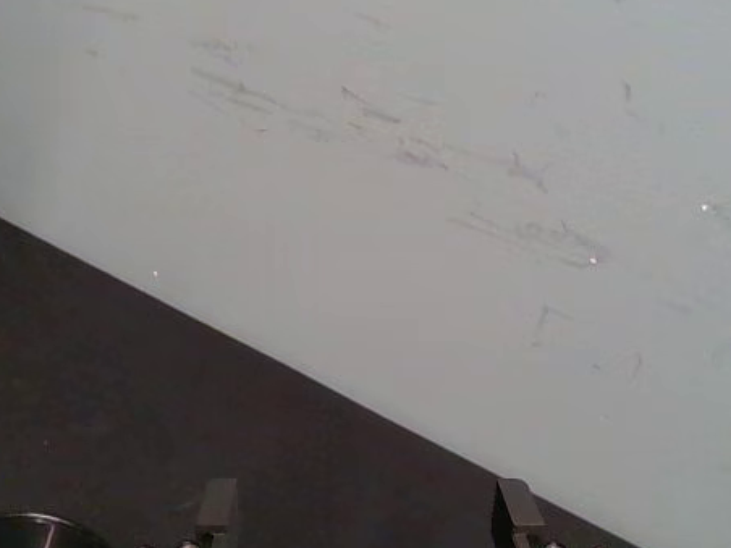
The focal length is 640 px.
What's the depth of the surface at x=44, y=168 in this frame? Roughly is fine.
45 centimetres
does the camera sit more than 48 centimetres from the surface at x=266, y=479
no
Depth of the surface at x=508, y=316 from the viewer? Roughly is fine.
39 centimetres
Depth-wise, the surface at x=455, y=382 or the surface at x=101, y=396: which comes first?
the surface at x=101, y=396
